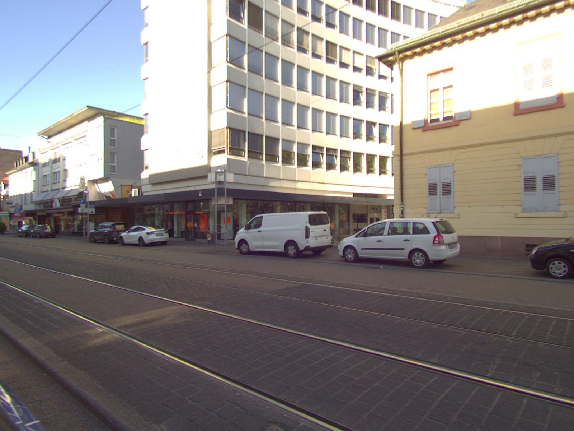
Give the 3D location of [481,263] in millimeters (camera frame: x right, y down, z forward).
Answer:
(7029, 1670, 12968)

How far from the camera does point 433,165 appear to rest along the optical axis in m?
15.5

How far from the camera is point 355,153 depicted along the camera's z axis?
114ft

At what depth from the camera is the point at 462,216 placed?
48.4 ft

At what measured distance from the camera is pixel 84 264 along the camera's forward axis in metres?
12.7

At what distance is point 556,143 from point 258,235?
12.1 metres

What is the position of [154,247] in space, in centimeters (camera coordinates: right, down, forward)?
(-923, 216, 2495)

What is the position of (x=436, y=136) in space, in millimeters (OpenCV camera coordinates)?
(6448, -3326, 15465)

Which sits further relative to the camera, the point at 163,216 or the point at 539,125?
the point at 163,216

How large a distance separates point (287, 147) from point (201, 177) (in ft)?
24.8

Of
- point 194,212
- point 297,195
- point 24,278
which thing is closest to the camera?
point 24,278

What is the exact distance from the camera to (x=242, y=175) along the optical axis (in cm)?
2611

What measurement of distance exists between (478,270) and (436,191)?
16.3ft

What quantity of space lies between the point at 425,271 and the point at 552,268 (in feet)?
10.7

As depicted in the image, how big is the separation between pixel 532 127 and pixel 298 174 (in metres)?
18.9

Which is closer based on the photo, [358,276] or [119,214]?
[358,276]

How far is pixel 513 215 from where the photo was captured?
13550 mm

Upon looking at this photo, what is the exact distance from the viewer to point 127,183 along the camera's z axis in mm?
40128

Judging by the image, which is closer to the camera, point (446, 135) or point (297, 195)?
point (446, 135)

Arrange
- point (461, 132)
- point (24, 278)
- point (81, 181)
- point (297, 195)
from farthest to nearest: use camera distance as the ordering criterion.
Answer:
point (81, 181)
point (297, 195)
point (461, 132)
point (24, 278)

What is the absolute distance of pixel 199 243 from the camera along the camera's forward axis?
89.4 feet

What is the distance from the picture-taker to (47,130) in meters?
50.7

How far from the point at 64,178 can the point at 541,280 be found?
52.8 meters
